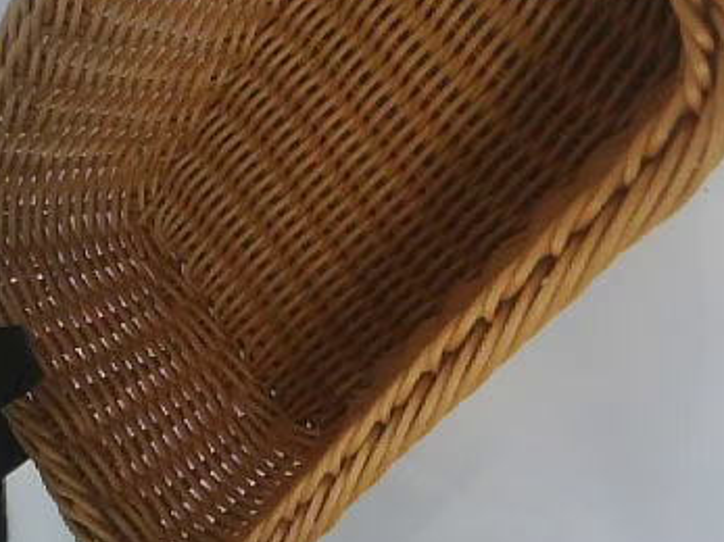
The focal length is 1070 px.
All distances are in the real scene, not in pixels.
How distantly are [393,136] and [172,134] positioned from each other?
0.10 metres

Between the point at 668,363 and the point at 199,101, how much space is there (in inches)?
7.56

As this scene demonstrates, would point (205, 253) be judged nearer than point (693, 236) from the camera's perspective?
No

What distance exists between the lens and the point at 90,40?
0.34m

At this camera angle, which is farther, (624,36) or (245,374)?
(245,374)

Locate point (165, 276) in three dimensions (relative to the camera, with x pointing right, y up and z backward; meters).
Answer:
(-0.075, -0.002, -0.415)

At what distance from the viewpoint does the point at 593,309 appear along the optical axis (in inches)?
12.69

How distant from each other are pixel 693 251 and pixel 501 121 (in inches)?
2.73

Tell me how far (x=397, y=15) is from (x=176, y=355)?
149mm

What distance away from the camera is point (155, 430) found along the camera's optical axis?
37.4 cm

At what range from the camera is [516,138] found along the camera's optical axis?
322 mm

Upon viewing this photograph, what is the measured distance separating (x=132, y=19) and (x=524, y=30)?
0.13 metres

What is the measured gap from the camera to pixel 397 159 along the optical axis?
35.0cm

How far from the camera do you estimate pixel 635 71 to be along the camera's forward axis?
0.968ft

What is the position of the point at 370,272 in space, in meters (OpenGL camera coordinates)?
(0.003, 0.000, -0.364)

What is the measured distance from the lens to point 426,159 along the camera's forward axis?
34.4cm

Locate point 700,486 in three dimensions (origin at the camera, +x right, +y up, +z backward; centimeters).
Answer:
(9.8, -6.2, -31.1)

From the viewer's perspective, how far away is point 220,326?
409 millimetres

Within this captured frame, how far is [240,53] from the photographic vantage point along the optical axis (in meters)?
0.38

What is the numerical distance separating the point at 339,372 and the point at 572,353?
0.09 meters

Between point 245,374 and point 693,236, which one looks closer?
point 693,236
